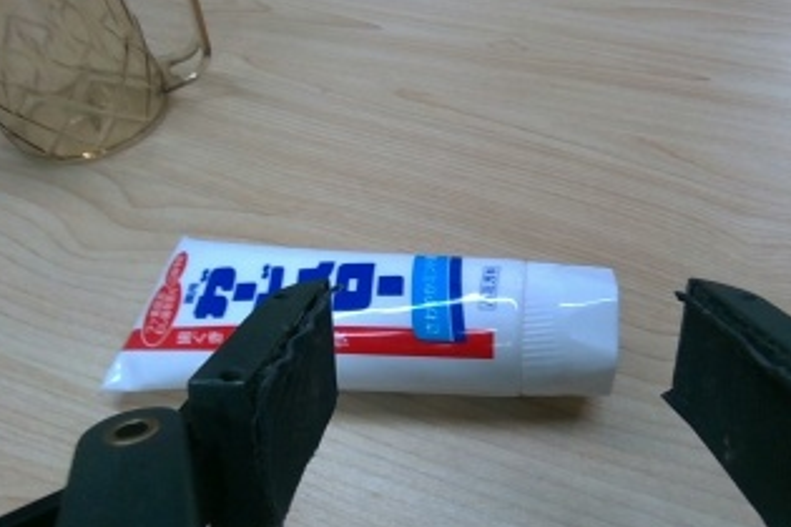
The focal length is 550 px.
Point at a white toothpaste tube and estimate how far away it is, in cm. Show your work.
Location: (367, 322)
Edge pixels: (361, 389), (362, 253)
Size in the image = √((362 − 361)² + (389 − 253)²) = 136 px
Actual size ≈ 3.9 cm
Depth = focal length × actual size ÷ size in the image = 550 × 3.9 ÷ 136 = 15.8 cm
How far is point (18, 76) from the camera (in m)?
0.210
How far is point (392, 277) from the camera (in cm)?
15.4
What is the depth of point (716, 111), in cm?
25.0
